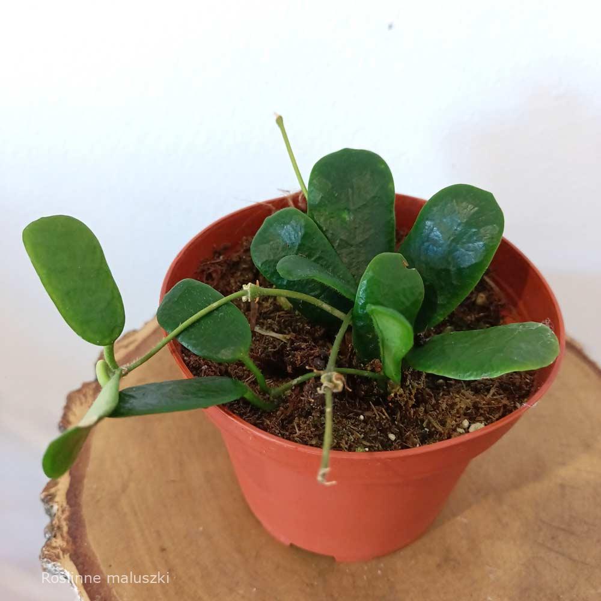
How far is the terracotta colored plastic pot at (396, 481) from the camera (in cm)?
28.7
